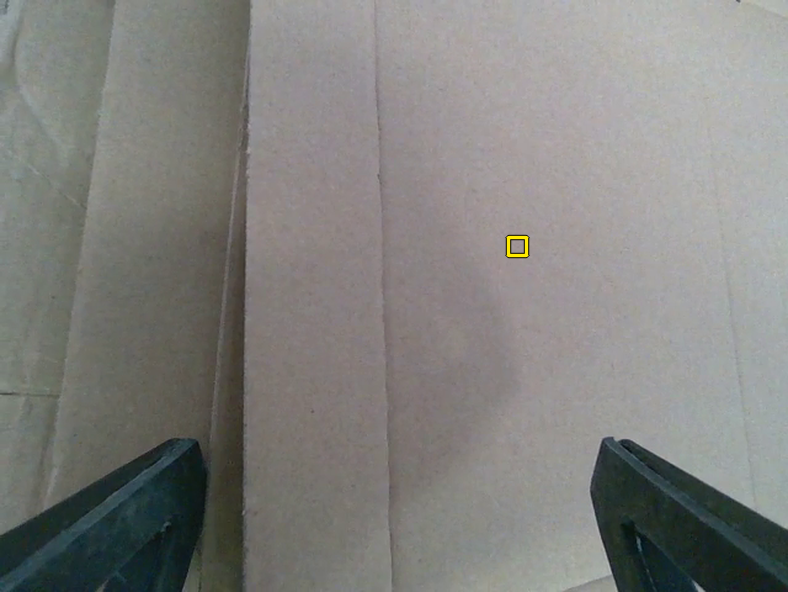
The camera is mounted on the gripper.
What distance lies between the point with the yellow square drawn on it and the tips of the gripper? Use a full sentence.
The separation between the fingertips and the point with the yellow square drawn on it measures 2.6 inches.
